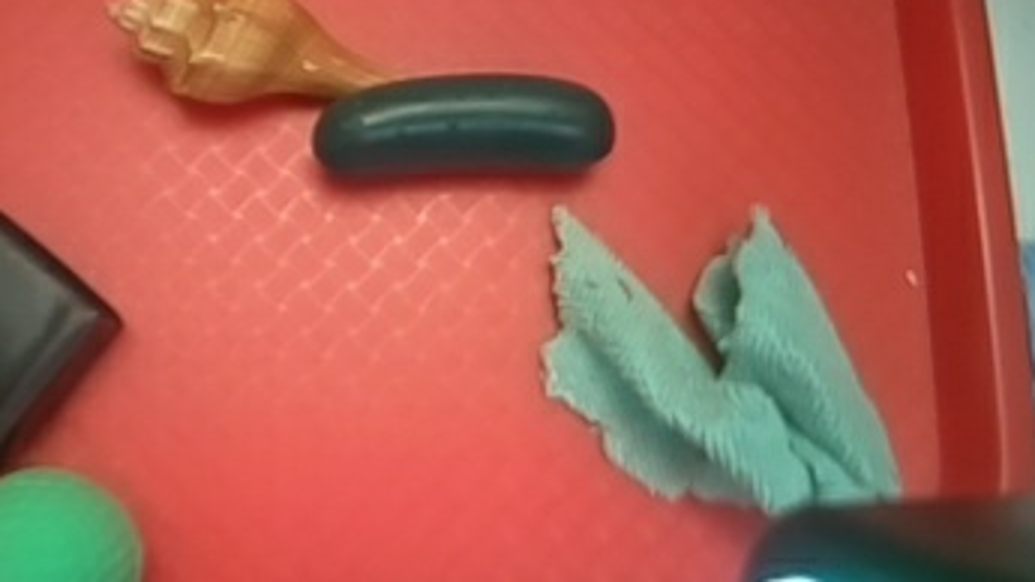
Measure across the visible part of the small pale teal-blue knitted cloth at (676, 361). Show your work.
True span ~ 7.5 cm
Edges: (544, 361), (850, 361)
Span in the image = 850 - 544 = 306 px
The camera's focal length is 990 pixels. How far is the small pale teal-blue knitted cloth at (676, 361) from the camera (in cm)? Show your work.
Distance from the camera = focal length * true span / span in the image = 990 * 7.5 / 306 = 24.3 cm
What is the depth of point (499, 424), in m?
0.252
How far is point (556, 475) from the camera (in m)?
0.251
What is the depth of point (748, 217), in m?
0.266
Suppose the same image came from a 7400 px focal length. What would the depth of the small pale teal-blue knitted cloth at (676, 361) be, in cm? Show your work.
Distance from the camera = focal length * true span / span in the image = 7400 * 7.5 / 306 = 181.4 cm
